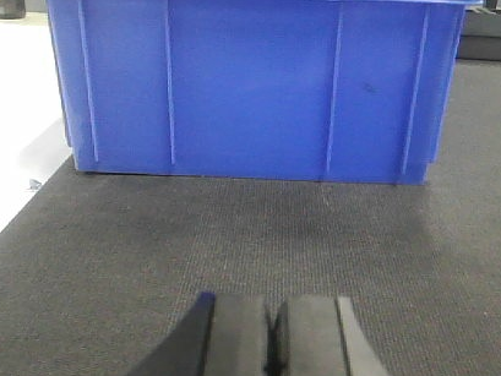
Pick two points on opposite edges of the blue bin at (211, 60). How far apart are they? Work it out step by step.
True size: about 31.8 cm
Opposite edges: (57, 55), (451, 70)
Size in pixels = sqrt((451 - 57)^2 + (70 - 55)^2) = 394 px
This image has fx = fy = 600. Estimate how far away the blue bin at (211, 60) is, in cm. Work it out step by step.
Depth = focal length * true size / size in pixels = 600 * 31.8 / 394 = 48.4 cm
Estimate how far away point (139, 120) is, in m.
0.508
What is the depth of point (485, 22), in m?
1.045
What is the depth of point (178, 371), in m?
0.092
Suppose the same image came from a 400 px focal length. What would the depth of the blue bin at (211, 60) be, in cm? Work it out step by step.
Depth = focal length * true size / size in pixels = 400 * 31.8 / 394 = 32.3 cm
